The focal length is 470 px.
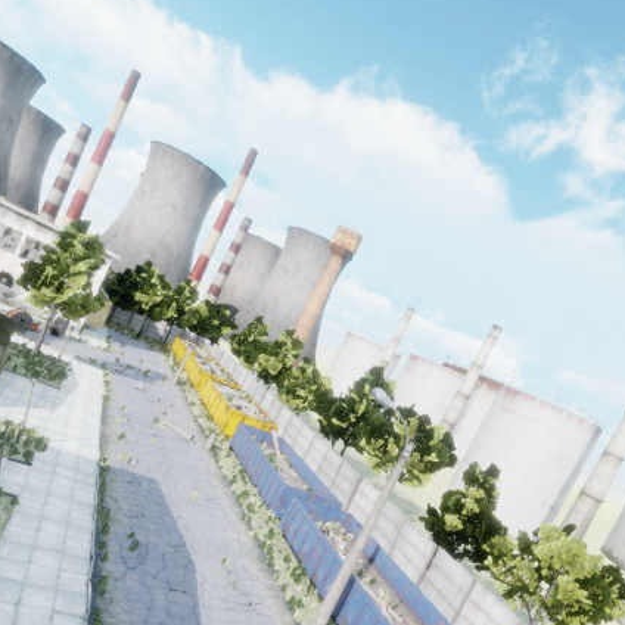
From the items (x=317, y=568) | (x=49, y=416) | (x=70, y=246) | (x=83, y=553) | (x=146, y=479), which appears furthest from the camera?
(x=70, y=246)

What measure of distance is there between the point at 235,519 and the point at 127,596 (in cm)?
1052

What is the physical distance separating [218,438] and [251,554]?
17482mm

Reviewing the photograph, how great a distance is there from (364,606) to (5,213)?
52116 millimetres

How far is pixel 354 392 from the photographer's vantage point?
41652 mm

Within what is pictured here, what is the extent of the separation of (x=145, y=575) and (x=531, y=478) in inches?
2139

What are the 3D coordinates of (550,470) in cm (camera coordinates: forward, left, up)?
(5816, -2902, -1984)

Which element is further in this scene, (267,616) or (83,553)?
(267,616)

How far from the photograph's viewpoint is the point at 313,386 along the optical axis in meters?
52.6

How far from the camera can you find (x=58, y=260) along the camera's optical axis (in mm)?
36431

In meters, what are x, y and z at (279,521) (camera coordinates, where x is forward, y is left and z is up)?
(27.94, 2.11, -13.10)

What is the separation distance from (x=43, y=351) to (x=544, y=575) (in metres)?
40.0

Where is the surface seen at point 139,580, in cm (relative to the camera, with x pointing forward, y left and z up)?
(1611, 648, -1002)

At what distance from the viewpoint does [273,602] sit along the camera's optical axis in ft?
62.2

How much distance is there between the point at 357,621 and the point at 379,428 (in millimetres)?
17493

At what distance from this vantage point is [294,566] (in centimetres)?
2300

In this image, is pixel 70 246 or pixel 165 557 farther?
pixel 70 246

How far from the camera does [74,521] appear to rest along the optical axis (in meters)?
17.7

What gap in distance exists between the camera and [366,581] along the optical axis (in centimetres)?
2223

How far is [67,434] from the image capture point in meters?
25.5

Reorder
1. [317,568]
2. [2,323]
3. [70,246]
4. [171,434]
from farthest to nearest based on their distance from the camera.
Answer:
1. [70,246]
2. [171,434]
3. [2,323]
4. [317,568]

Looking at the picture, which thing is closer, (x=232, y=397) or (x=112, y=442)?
(x=112, y=442)

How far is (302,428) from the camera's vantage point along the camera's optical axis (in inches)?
1723
